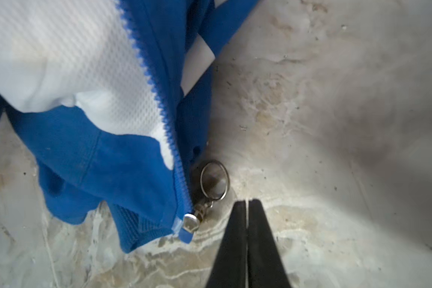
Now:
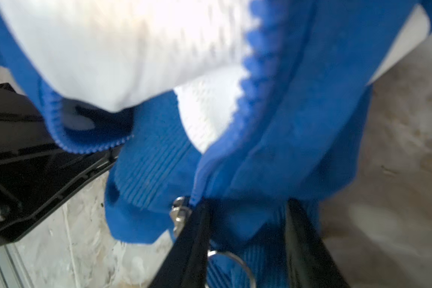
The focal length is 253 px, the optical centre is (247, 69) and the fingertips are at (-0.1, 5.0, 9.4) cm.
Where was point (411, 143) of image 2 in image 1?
[250, 108]
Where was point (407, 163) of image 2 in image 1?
[250, 120]
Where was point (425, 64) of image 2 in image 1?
[250, 63]
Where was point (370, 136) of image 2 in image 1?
[232, 109]
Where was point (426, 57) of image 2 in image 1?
[250, 59]
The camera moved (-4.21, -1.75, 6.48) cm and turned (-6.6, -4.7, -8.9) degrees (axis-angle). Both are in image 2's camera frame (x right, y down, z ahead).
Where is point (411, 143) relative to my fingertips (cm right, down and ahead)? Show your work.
Same point in image 1: (250, 108)
Lens distortion: small
With the camera's turn undone = (250, 108) rotated by (6.6, 4.7, 8.9) degrees = (267, 80)
Disparity in x = 267 - 411 = -144 px
Pixels from centre = 267 - 247 = 20 px
Depth = (focal length * move right - pixels from centre * move ahead) / disparity = (253 * (-4.21) - 20 * 6.48) / (-144) = (-1065.13 - 129.6) / (-144) = -1194.73 / (-144) = 8.3 cm
Right of the camera = (x - centre x) * depth / focal length = (411 - 247) * 8.3 / 253 = 5.4 cm
Down from the camera = (y - centre y) * depth / focal length = (143 - 69) * 8.3 / 253 = 2.4 cm
Offset = (right, down, depth) - fingertips = (5.4, 2.4, 8.3) - (-0.1, 5.0, 9.4) = (5.5, -2.6, -1.1) cm
Between the fingers? no
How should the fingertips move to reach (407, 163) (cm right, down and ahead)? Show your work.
Same point in image 1: (250, 120)
Lens distortion: small
With the camera's turn undone = (250, 120) rotated by (6.6, 4.7, 8.9) degrees = (265, 92)
Disparity in x = 265 - 407 = -142 px
Pixels from centre = 265 - 247 = 18 px
Depth = (focal length * move right - pixels from centre * move ahead) / disparity = (253 * (-4.21) - 18 * 6.48) / (-142) = (-1065.13 - 116.64) / (-142) = -1181.77 / (-142) = 8.3 cm
Right of the camera ≈ 5.2 cm
Down from the camera ≈ 2.9 cm
Offset = (right, down, depth) - fingertips = (5.2, 2.9, 8.3) - (-0.1, 5.0, 9.4) = (5.3, -2.1, -1.1) cm
Between the fingers? no
